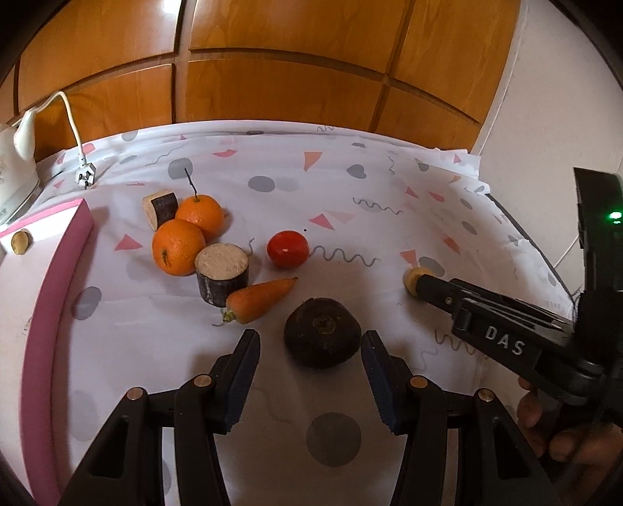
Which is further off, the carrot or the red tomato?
The red tomato.
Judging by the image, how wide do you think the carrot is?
Around 18 millimeters.
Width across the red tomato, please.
Around 30 millimeters.
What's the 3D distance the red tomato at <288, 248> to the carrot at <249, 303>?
Around 54 millimeters.
